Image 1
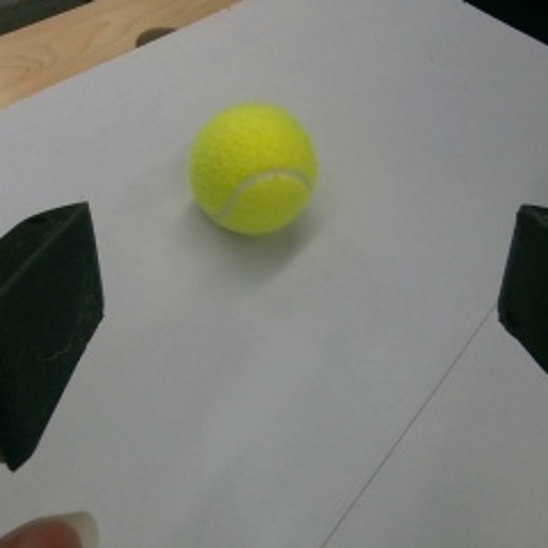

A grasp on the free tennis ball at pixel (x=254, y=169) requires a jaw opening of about 6 cm.
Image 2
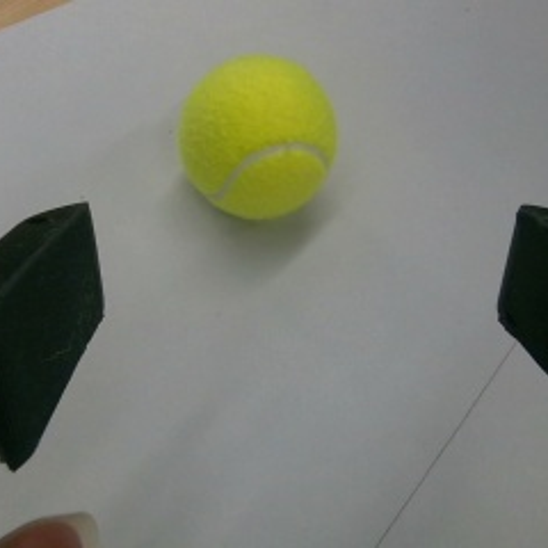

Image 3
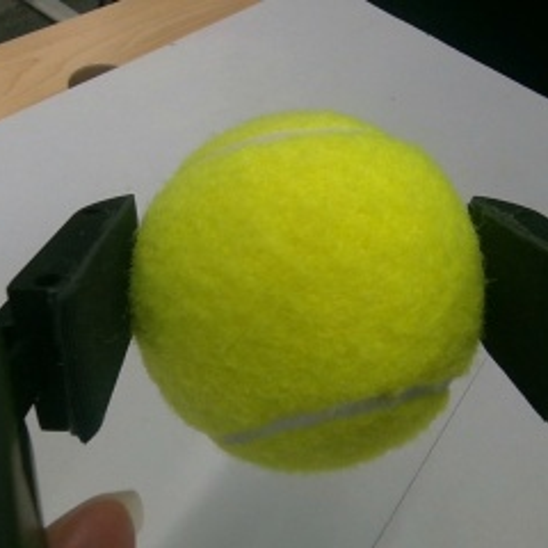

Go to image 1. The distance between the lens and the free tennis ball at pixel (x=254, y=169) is 23 cm.
